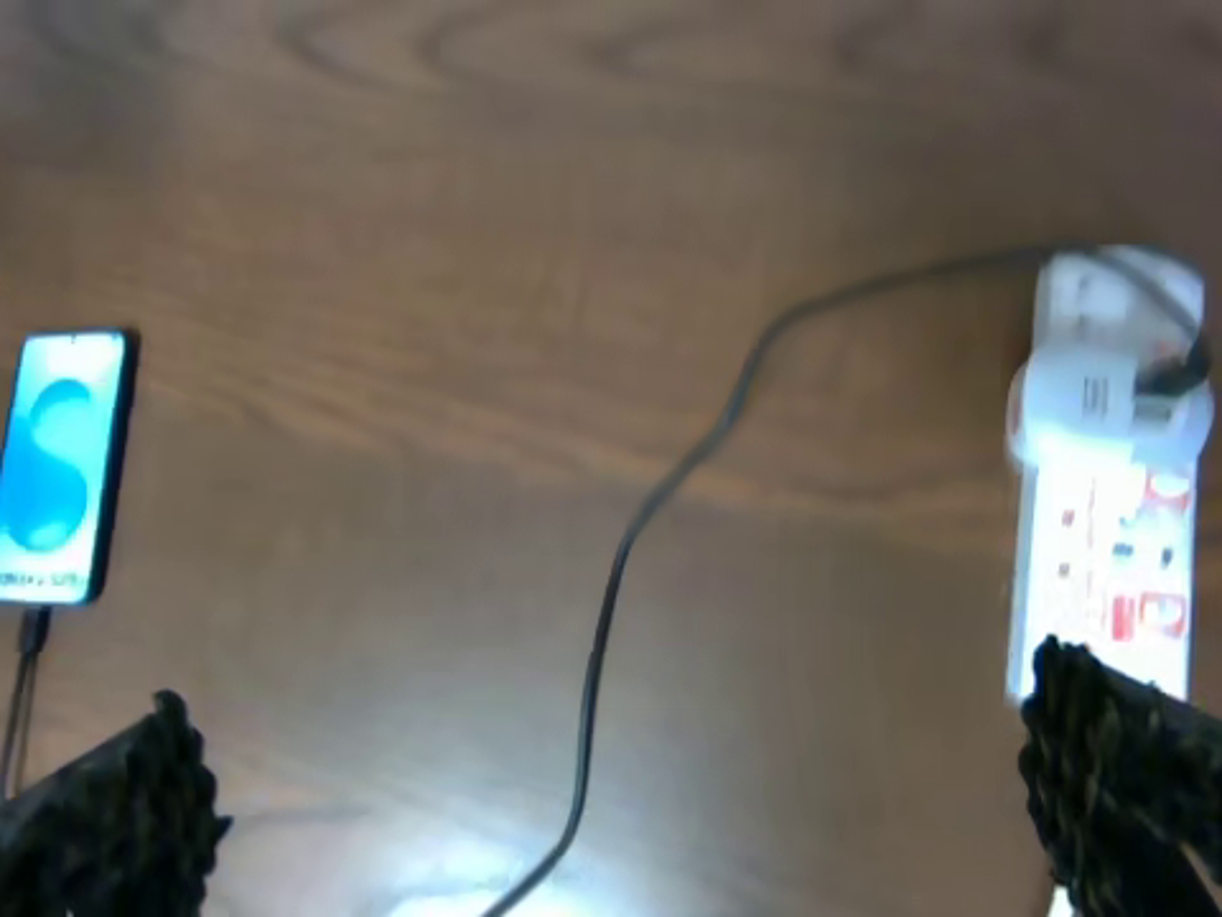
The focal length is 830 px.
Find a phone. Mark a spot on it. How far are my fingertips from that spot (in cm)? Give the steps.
Where the fingertips would meet: at (586, 758), depth: about 9.5 cm
Phone: at (77, 365), depth: about 47.7 cm
Forward = object depth - fingertip depth = 47.7 - 9.5 = 38.2 cm
Right of the fingertips: about -29.7 cm
Down from the fingertips: about -8.7 cm
Total distance = sqrt(forward^2 + right^2 + down^2) = sqrt(38.2^2 + (-29.7)^2 + (-8.7)^2) = 49.2 cm
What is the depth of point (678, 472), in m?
0.412
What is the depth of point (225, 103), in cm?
50.7
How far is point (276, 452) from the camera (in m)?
0.454
